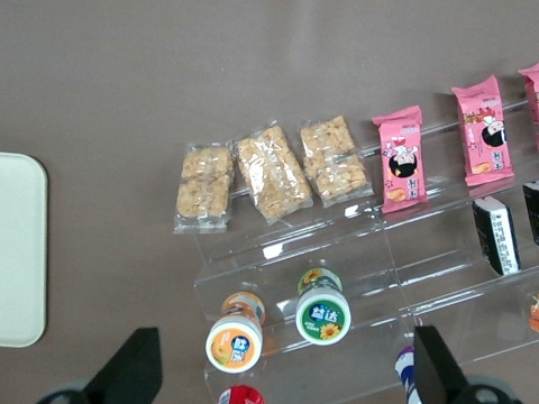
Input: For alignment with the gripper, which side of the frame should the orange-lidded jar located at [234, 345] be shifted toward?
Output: Right
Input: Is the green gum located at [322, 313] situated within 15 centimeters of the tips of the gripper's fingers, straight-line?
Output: No
